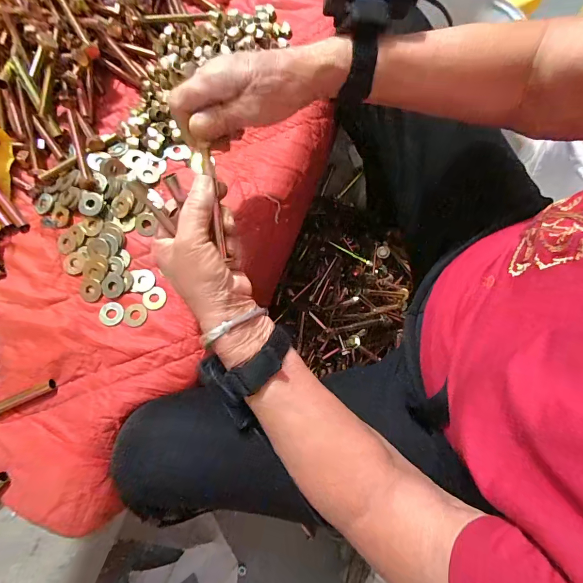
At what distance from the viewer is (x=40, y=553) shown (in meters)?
0.319

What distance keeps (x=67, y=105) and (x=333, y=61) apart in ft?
1.076

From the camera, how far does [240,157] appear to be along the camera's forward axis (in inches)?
15.34

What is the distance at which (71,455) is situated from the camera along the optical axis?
0.320 meters

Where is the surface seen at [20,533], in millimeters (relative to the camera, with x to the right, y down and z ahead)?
(-263, 235, 324)

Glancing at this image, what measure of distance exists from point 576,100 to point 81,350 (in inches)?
19.41

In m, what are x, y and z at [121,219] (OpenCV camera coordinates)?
(-0.187, -0.079, 0.367)

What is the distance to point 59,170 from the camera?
1.250 feet

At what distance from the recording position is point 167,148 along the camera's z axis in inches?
15.45

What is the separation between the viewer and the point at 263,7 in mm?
425

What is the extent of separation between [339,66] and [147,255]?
10.33 inches

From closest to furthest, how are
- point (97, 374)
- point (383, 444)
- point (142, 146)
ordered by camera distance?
point (383, 444) < point (97, 374) < point (142, 146)

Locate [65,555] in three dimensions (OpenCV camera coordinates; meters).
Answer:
(-0.218, 0.255, 0.321)

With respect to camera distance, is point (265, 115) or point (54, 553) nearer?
point (265, 115)

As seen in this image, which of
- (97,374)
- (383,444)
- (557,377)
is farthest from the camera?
(97,374)

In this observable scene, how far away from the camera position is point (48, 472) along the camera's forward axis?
320mm

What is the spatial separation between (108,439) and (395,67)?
1.383 feet

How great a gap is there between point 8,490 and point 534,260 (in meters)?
0.517

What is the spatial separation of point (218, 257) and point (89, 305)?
18.5 centimetres

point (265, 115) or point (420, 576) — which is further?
point (265, 115)

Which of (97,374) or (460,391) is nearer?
(460,391)

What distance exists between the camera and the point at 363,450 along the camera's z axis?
269mm

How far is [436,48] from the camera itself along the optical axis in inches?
10.58
